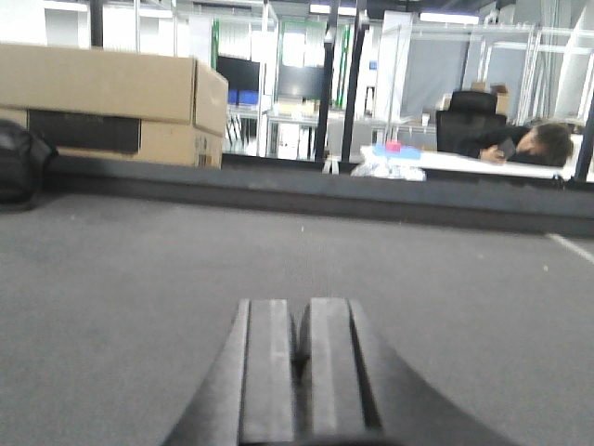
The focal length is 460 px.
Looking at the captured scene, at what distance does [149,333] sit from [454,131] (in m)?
2.785

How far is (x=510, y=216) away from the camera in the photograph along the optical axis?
2.910 feet

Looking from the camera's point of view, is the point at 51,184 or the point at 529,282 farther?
the point at 51,184

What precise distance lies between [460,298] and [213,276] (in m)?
0.312

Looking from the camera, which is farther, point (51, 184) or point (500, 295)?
point (51, 184)

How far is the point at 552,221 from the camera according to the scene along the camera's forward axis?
0.882m

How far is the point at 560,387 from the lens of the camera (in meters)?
0.408

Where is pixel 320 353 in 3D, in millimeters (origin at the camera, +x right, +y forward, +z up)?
(5, 90, -29)

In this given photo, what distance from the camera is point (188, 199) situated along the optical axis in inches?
36.90

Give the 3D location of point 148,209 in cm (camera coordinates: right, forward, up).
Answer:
(-28.0, 87.5, -0.4)

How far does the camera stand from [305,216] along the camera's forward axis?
0.895 metres

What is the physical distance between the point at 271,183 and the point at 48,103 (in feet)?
1.568

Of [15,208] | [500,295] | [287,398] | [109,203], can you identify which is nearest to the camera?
[287,398]

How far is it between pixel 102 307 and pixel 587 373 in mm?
485

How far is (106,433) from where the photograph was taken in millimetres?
321

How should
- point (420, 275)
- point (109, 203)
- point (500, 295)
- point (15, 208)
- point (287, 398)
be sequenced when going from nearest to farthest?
point (287, 398) < point (500, 295) < point (420, 275) < point (15, 208) < point (109, 203)

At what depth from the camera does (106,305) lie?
49.8cm

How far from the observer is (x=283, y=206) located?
3.024 ft

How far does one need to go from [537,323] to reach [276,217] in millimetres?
482

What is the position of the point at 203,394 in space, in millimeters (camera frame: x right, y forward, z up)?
(-16, 82, -33)

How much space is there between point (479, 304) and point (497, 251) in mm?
232

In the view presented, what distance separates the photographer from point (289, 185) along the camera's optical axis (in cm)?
90.4

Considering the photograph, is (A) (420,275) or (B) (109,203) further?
(B) (109,203)
